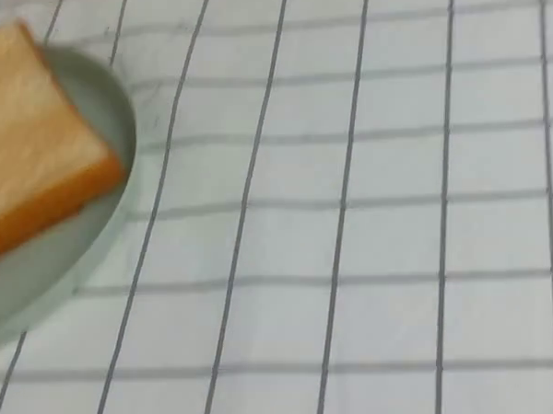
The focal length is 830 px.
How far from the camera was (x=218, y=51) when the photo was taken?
467 mm

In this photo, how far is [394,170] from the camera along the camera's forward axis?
0.388 metres

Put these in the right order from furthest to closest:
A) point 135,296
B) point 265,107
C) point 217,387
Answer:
1. point 265,107
2. point 135,296
3. point 217,387

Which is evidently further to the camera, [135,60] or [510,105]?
[135,60]

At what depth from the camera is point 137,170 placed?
1.388 feet

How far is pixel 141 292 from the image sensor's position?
15.27 inches

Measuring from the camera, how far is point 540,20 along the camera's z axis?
0.416m

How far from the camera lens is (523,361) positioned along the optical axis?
316 mm

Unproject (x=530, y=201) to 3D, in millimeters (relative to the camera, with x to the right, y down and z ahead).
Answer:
(111, -2, 357)

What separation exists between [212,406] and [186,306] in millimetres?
51

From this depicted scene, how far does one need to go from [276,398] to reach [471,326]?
0.084 metres

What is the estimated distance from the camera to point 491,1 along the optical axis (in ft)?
1.423

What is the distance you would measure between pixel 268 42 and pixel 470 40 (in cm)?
11.0

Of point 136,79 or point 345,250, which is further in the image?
point 136,79

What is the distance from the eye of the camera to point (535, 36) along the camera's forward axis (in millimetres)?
411

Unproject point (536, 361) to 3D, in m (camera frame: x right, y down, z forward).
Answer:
(0.101, 0.060, 0.314)

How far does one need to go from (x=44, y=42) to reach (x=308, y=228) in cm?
22.3

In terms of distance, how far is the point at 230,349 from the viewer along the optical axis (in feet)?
1.170

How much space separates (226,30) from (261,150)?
9.4 cm

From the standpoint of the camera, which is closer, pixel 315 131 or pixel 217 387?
pixel 217 387

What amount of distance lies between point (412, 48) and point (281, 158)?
92 mm

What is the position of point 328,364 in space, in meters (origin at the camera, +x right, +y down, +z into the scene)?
(0.021, 0.065, 0.339)

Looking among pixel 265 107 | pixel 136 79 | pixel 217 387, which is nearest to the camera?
pixel 217 387
